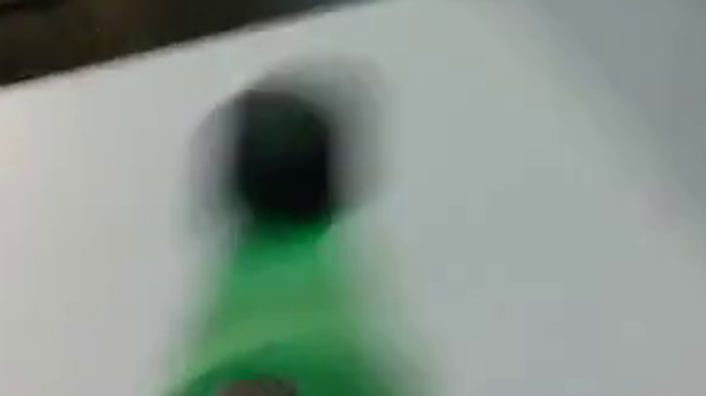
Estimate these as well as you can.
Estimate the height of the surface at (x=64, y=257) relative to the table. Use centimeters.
0.0 cm

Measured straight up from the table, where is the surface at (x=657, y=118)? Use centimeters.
3.7 cm

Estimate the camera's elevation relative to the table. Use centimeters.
41.7 cm

